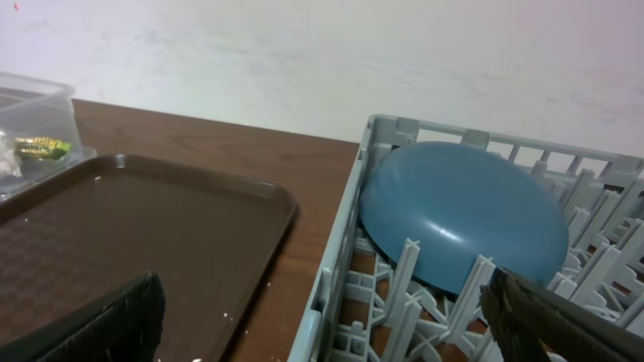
is the gripper right of the blue dish located at <448, 196>
(Y/N) Answer: N
How far must the end effector move forward until its tips are level with the blue dish located at <448, 196>? Answer: Around 18.1 cm
